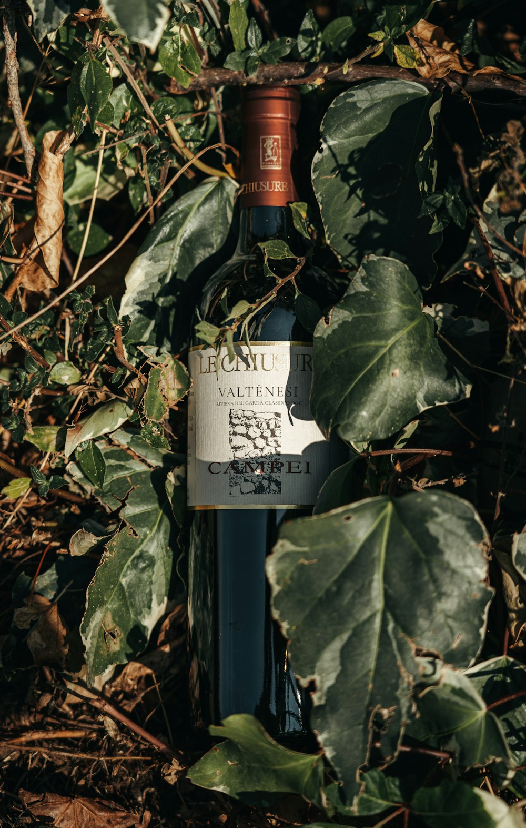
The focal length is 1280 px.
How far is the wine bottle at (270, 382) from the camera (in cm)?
60.4
